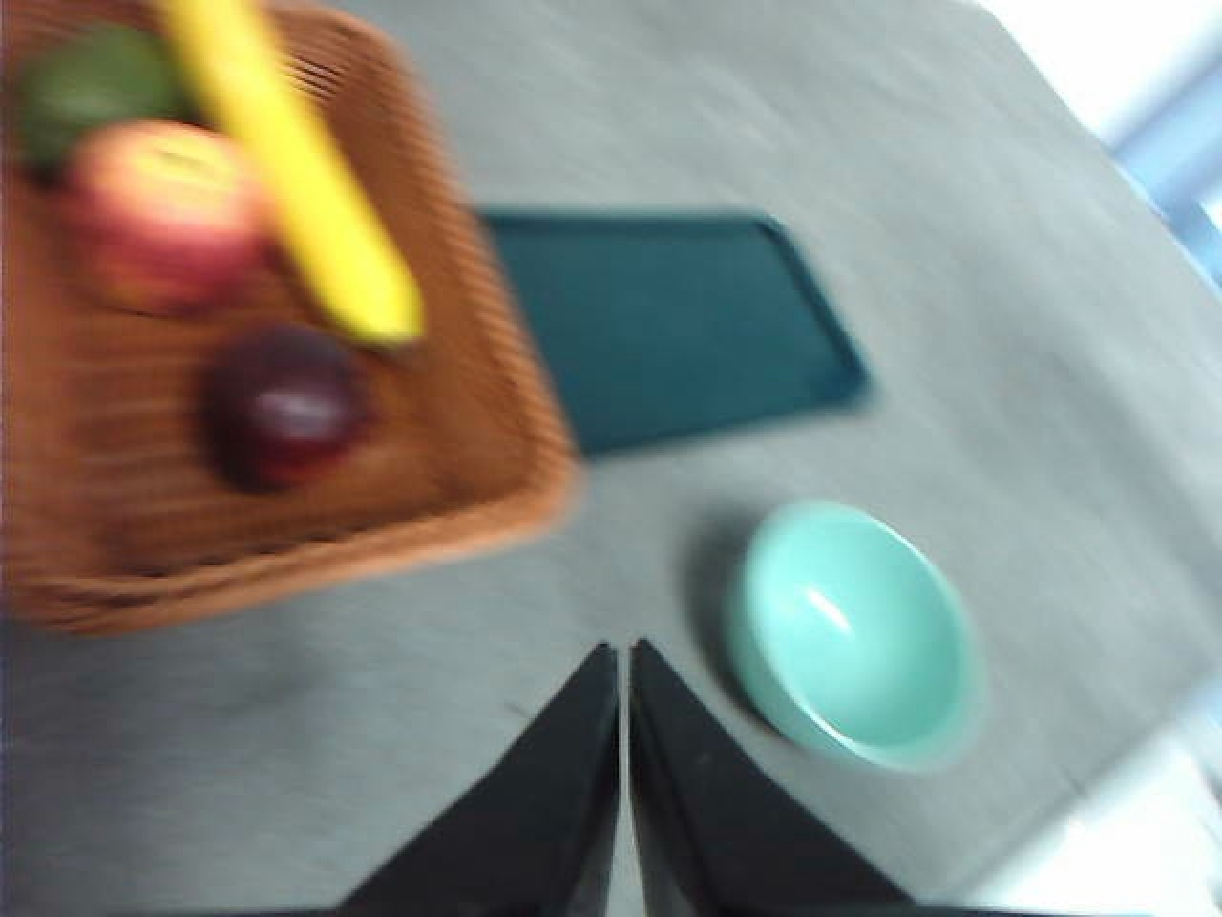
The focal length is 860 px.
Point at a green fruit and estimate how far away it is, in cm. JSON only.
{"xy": [98, 86], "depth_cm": 34.5}
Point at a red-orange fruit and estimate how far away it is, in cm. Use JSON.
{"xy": [163, 213], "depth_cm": 31.5}
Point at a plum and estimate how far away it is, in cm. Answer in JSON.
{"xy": [293, 404], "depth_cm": 30.4}
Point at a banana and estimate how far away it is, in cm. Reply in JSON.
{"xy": [289, 163], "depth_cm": 37.9}
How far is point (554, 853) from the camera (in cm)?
7.4
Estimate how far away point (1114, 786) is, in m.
0.485
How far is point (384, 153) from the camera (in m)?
0.426
